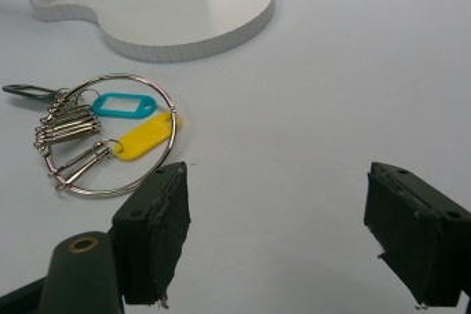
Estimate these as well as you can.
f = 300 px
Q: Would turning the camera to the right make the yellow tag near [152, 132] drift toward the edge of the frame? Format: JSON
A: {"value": "yes"}
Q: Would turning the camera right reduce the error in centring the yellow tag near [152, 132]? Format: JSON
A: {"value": "no"}
